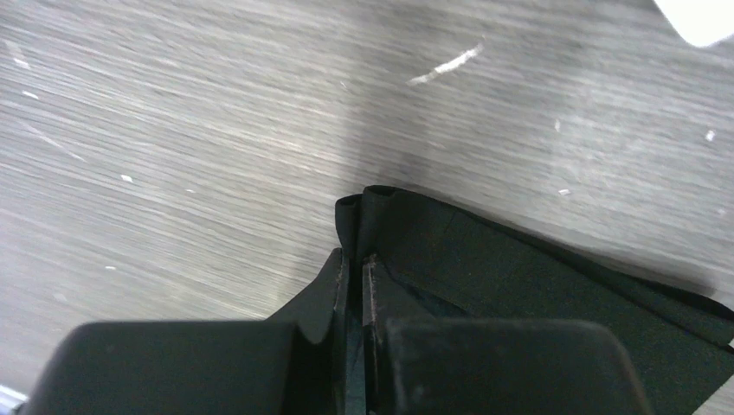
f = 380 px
- In three-dimensional space, how far apart are the counter at (173,130) and the black underwear at (537,285)? Answer in inches.
- Approximately 6.6 in
- In three-dimensional space, how far apart are the spot at pixel (172,284) and the spot at pixel (690,34)? Answer in inches.
- Approximately 9.5 in
- In three-dimensional space, how far apart are the spot at pixel (591,96) and the spot at pixel (507,284)? Answer in inches.
- Approximately 3.0 in
- In three-dimensional space, how far apart are the spot at pixel (659,241) and the spot at pixel (672,130)? Answer in inches.
- Approximately 1.6 in
